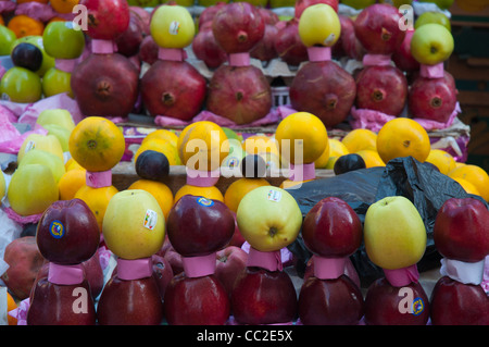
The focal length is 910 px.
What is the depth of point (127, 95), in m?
1.951
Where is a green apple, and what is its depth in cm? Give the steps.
Pixel: (395, 233)
Endpoints: (389, 197), (399, 268)
Size in pixels = √((399 - 389)² + (268 - 197)²) = 72 px
True size ≈ 8.1 cm
Depth = focal length · true size / size in pixels = 910 · 8.1 / 72 = 102.4 cm
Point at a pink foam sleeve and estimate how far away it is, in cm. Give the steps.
Pixel: (65, 274)
Endpoints: (48, 273), (84, 275)
Size in pixels = √((84 - 48)² + (275 - 273)²) = 36 px
True size ≈ 4.2 cm
Depth = focal length · true size / size in pixels = 910 · 4.2 / 36 = 106.2 cm
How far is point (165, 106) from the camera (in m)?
1.958
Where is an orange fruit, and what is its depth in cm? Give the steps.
Pixel: (97, 144)
Endpoints: (73, 129), (121, 158)
Size in pixels = √((121 - 73)² + (158 - 129)²) = 56 px
True size ≈ 8.1 cm
Depth = focal length · true size / size in pixels = 910 · 8.1 / 56 = 131.6 cm
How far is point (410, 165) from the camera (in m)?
1.231
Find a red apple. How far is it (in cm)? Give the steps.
Pixel: (61, 304)
Endpoints: (30, 302), (93, 306)
Size in pixels = √((93 - 30)² + (306 - 302)²) = 63 px
True size ≈ 7.3 cm
Depth = focal length · true size / size in pixels = 910 · 7.3 / 63 = 105.4 cm
